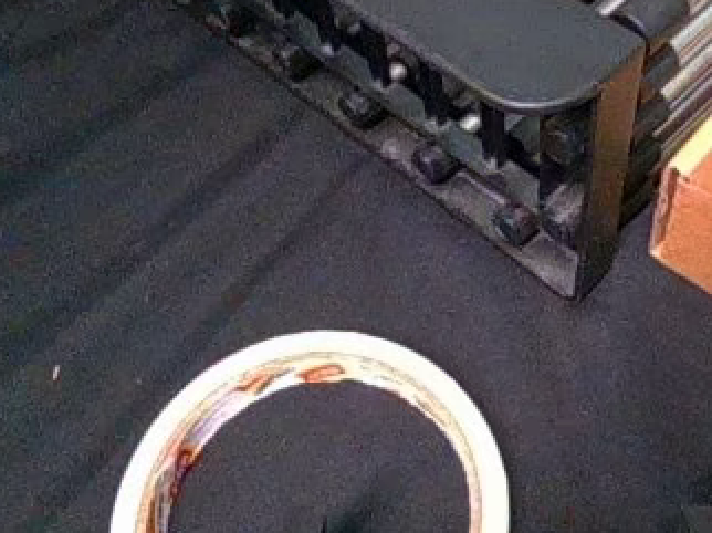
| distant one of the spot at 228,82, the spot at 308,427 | the spot at 228,82 |
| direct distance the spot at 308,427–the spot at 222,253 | 0.064 meters |
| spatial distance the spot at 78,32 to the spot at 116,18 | 0.014 meters |
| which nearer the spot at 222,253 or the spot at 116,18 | the spot at 222,253 |
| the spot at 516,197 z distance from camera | 0.229 meters |
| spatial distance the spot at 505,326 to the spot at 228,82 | 0.133 meters |
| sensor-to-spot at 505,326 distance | 0.231 meters |
